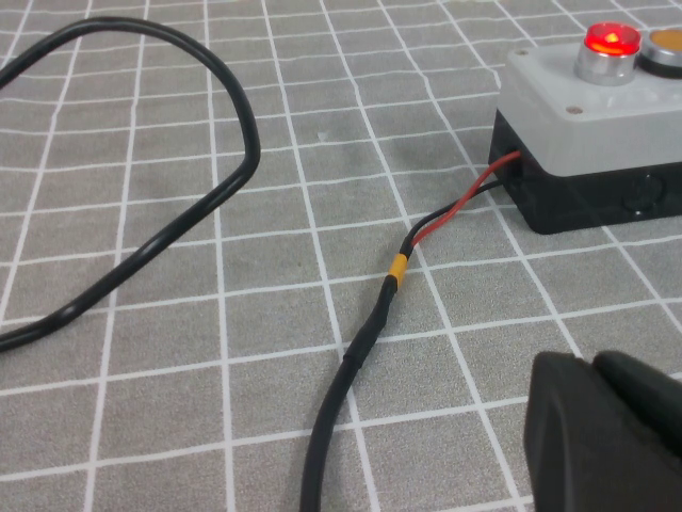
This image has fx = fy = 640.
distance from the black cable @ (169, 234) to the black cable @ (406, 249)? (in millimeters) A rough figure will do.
110 mm.

